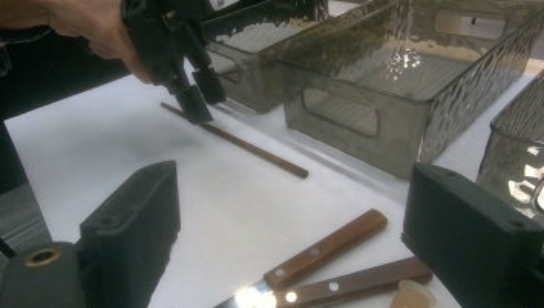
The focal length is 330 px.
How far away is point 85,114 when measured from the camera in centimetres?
45.3

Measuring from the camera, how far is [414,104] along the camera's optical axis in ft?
0.778

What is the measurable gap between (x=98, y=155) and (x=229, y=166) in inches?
6.32

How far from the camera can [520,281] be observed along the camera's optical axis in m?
0.072

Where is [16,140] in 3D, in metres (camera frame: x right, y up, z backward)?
(-0.332, 0.018, -0.419)

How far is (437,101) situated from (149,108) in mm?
350

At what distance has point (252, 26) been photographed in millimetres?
517

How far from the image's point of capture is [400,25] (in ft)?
1.511

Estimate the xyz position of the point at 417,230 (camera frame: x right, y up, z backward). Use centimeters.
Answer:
(4.3, -2.3, -9.9)

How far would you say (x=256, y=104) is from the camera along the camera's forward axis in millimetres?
396

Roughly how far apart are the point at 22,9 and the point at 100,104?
19.3 cm

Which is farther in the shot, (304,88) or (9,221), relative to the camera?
(9,221)

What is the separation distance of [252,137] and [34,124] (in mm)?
317

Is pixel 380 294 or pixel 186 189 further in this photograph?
pixel 186 189

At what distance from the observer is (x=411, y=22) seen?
466 millimetres

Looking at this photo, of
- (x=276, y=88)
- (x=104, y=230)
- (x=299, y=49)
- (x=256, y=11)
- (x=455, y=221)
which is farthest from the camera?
(x=256, y=11)

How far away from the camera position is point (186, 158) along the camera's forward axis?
1.135ft

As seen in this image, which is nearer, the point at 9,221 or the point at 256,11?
the point at 256,11

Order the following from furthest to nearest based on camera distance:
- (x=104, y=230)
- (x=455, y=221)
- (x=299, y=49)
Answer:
(x=299, y=49)
(x=455, y=221)
(x=104, y=230)

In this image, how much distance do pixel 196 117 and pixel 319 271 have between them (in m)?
0.195

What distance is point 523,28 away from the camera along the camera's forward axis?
32.4 centimetres

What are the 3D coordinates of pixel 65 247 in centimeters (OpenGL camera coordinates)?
(-4.0, -1.8, -6.2)
